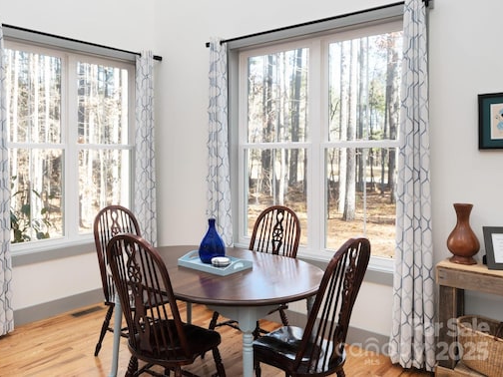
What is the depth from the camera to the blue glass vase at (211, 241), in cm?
256.3
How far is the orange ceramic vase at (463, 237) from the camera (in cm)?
257.2
